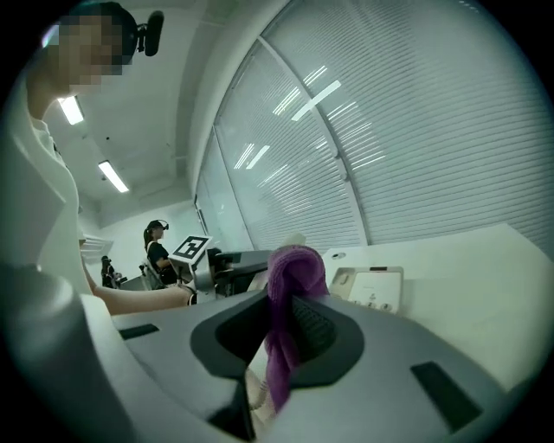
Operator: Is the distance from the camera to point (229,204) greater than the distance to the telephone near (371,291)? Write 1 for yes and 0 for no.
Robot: 1
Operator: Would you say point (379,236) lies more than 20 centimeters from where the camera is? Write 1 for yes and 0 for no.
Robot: 1
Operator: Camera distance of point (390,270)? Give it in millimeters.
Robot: 227 millimeters
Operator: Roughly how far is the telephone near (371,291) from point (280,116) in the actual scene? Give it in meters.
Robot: 0.916 meters
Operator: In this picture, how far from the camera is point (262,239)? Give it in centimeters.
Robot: 122.9 centimeters
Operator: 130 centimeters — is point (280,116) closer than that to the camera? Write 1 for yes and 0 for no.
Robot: 1
